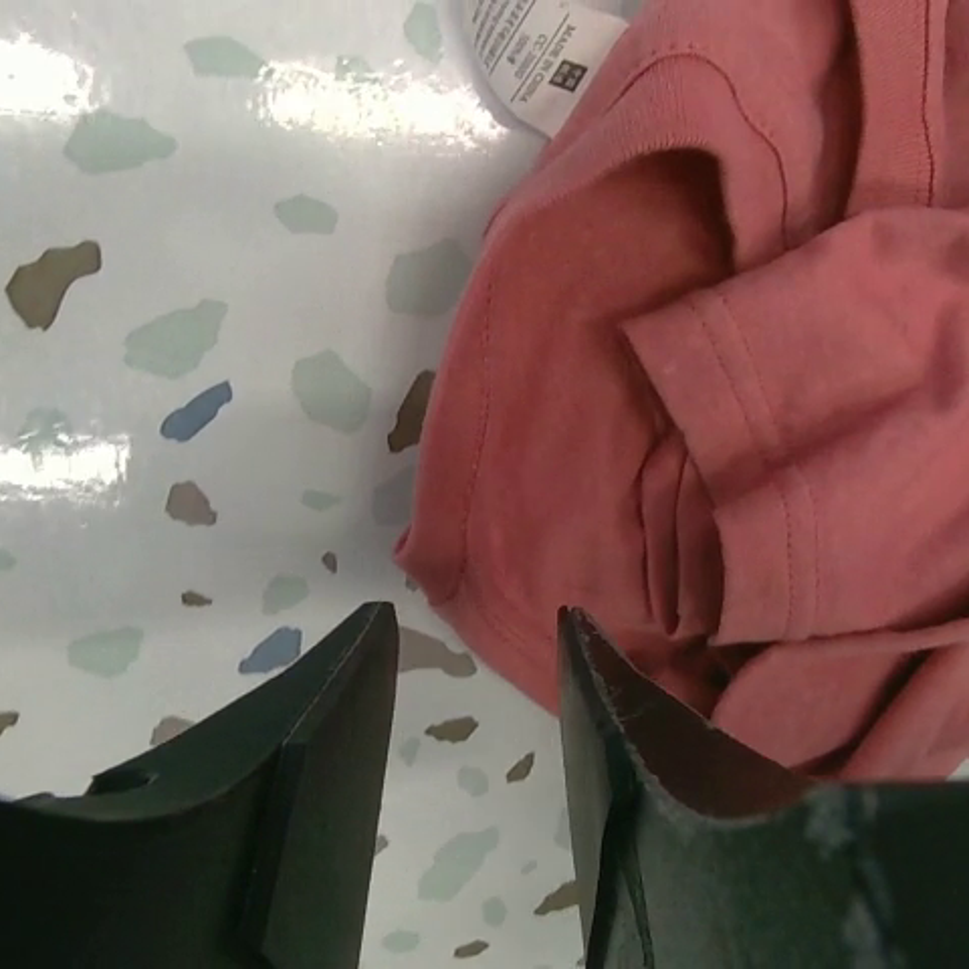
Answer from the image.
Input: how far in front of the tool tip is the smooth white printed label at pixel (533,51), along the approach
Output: Close to 7.5 cm.
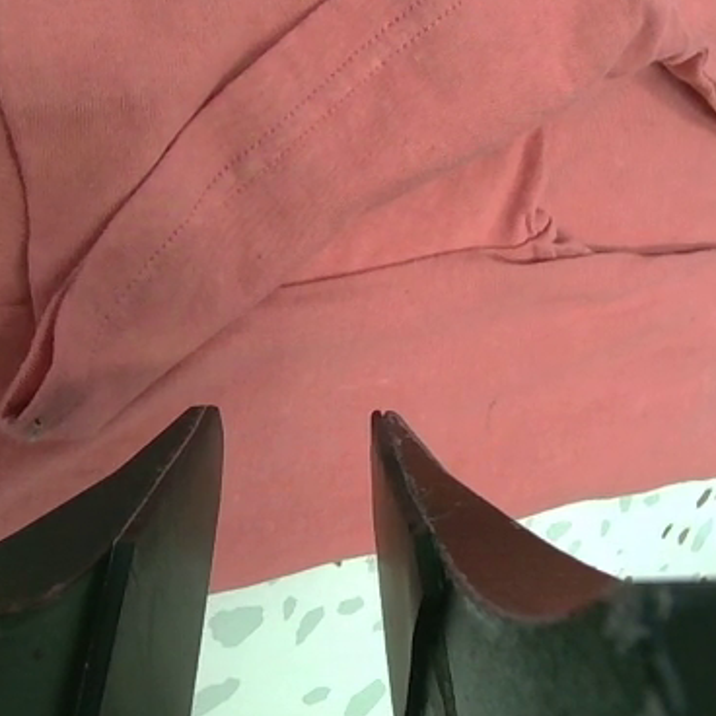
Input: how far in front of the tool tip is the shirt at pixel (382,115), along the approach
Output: Close to 7.4 cm.
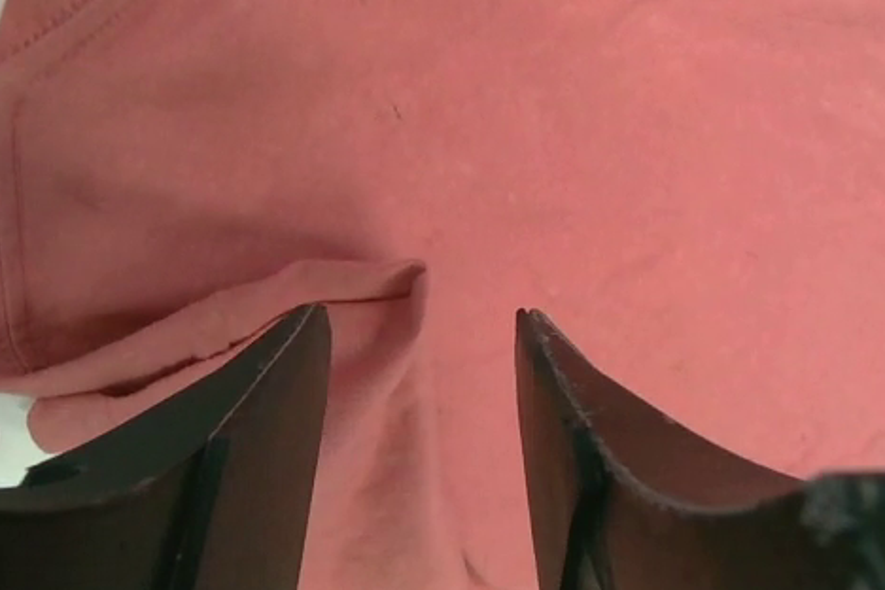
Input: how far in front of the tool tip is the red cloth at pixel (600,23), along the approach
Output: Close to 13.6 cm.
